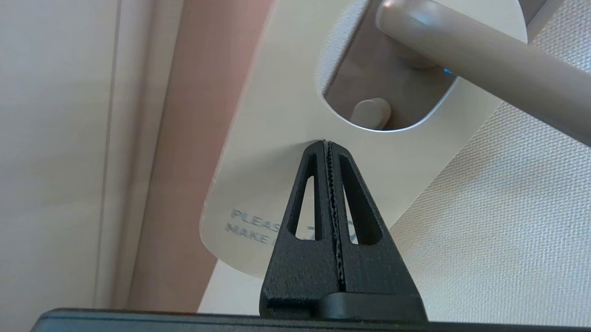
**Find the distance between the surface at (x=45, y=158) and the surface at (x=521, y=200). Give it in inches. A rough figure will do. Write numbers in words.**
Twenty inches.

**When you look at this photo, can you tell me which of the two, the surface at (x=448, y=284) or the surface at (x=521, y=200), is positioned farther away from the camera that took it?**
The surface at (x=448, y=284).

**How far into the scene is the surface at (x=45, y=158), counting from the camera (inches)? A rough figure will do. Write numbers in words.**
Sixteen inches.

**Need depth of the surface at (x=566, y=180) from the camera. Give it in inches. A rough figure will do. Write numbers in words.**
Five inches.

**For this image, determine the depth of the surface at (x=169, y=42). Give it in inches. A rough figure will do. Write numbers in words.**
Nineteen inches.

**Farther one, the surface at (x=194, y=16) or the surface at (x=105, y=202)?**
The surface at (x=105, y=202).

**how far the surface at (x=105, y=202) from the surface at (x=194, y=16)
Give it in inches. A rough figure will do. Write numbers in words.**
Fourteen inches.

